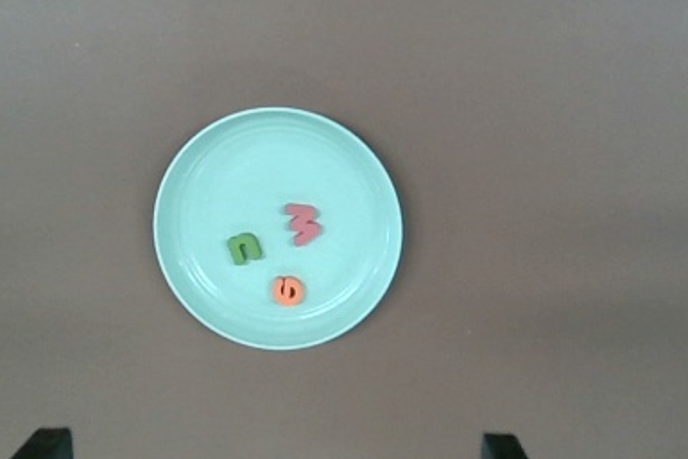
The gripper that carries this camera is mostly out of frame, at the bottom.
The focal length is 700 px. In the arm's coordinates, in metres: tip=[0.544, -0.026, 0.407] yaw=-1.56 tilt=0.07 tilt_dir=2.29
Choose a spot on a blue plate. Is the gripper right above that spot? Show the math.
Blue plate: pixel (226, 237)
Spot straight below the gripper: (338, 189)
Error right in the image ≈ -0.092 m
Error up in the image ≈ -0.040 m
Image right, in the arm's axes = (cos(yaw), sin(yaw)) = (cos(-1.56), sin(-1.56)) = (0.011, -1.000)
Image up, in the arm's axes = (-sin(yaw), cos(yaw)) = (1.000, 0.011)
Move = error right * image right + error up * image up = -0.092 * (0.011, -1.000) + (-0.040) * (1.000, 0.011) = (-0.041, 0.092) m
Goal = tip + move = (0.544, -0.026) + (-0.041, 0.092) = (0.503, 0.066) m
Distance to move = sqrt((-0.041)^2 + 0.092^2) = 0.101 m
Lined up (within 0.02 m)? 0.101 >= 0.02, so no
